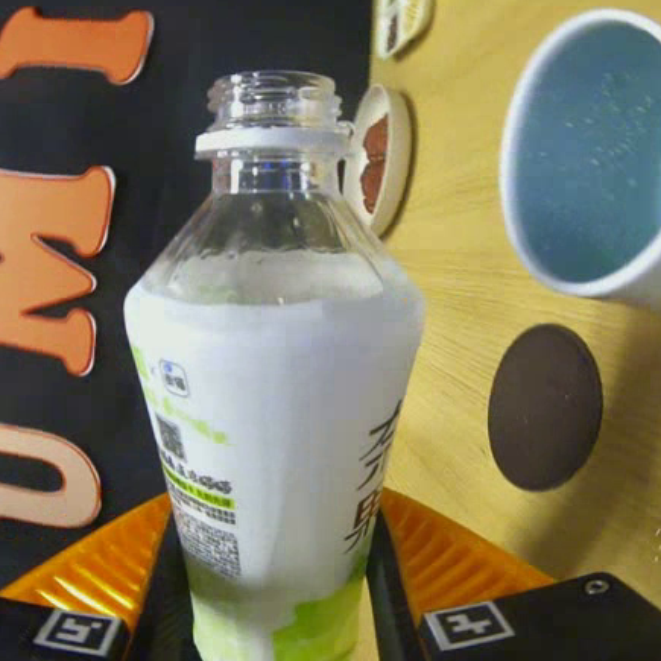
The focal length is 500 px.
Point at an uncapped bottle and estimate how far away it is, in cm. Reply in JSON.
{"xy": [274, 400], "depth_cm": 8.0}
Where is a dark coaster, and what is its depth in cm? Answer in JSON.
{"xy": [544, 407], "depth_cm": 20.6}
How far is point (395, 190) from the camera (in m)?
0.482
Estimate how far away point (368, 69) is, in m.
0.681
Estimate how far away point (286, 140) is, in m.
0.090
